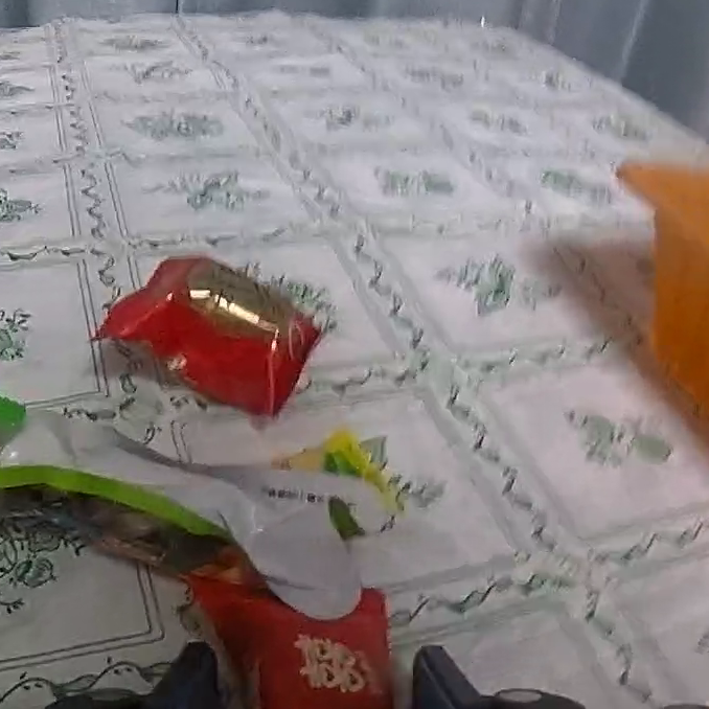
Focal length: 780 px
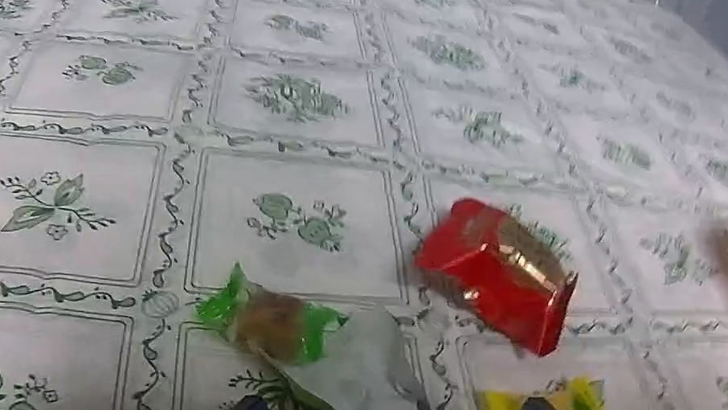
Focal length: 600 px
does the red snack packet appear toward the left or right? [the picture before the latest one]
left
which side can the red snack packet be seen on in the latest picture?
right
